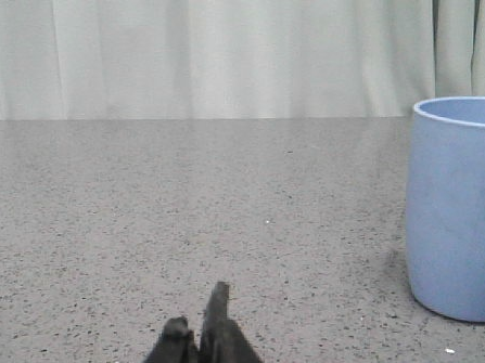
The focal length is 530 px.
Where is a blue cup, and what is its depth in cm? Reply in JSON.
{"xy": [480, 186], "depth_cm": 24.2}
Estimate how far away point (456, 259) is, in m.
0.265
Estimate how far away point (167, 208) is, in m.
0.443
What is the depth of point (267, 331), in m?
0.275
